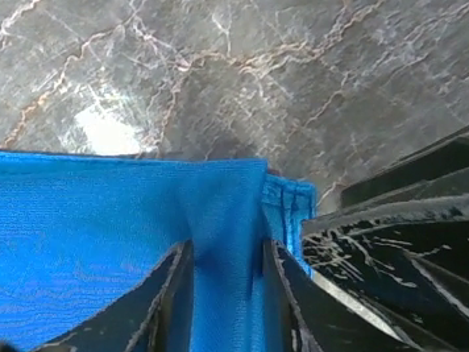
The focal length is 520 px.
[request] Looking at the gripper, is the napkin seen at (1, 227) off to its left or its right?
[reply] Left.
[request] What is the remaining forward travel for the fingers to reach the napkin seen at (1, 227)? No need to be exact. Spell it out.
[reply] Six millimetres.
